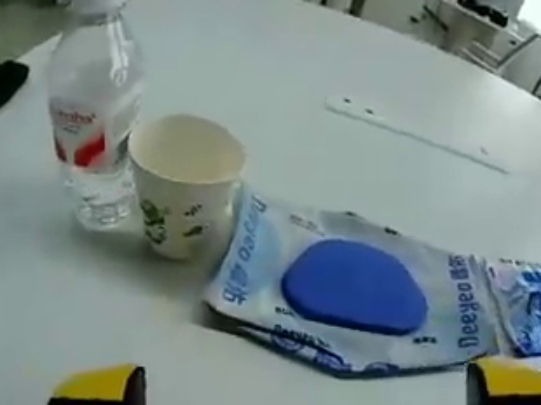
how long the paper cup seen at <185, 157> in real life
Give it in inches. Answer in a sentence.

Taking its longest dimension, the paper cup seen at <185, 157> measures about 3.5 inches.

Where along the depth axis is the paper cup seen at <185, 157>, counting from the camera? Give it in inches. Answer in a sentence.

The picture puts the paper cup seen at <185, 157> at a depth of 9.4 inches.

